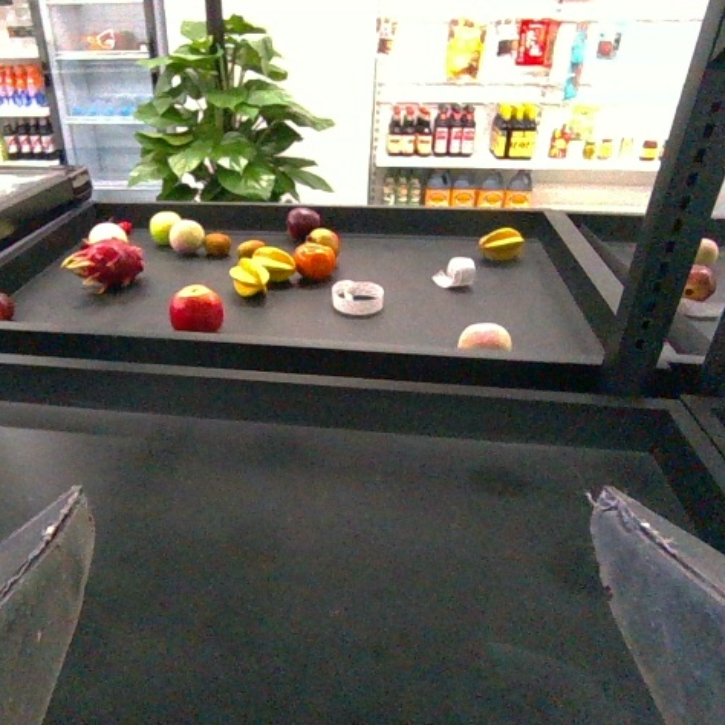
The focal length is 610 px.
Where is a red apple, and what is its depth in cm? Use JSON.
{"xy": [195, 305], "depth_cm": 105.4}
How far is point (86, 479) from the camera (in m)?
0.755
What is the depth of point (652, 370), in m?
0.766
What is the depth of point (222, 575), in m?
0.629
